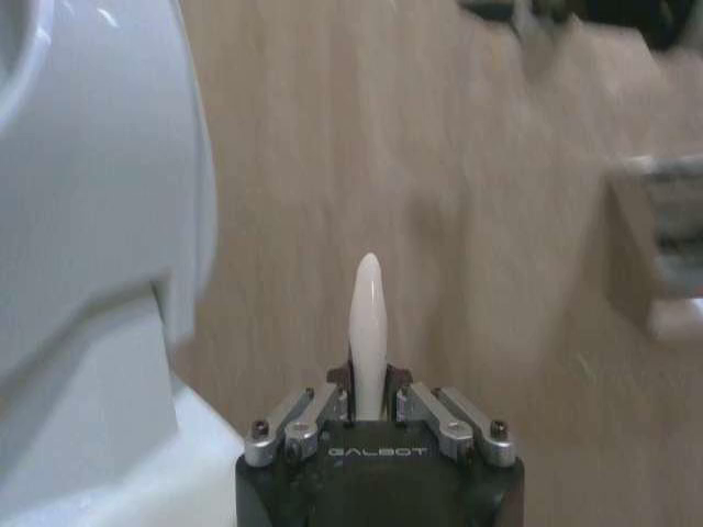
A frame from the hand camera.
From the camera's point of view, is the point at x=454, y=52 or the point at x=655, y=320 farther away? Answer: the point at x=454, y=52
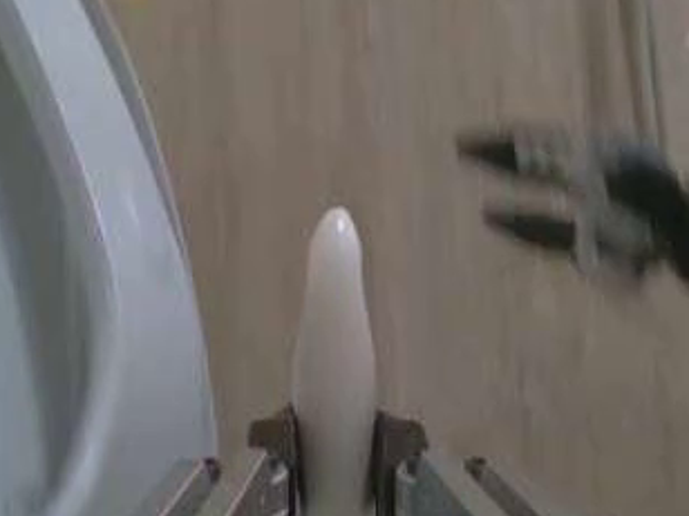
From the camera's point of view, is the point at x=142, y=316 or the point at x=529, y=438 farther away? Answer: the point at x=529, y=438
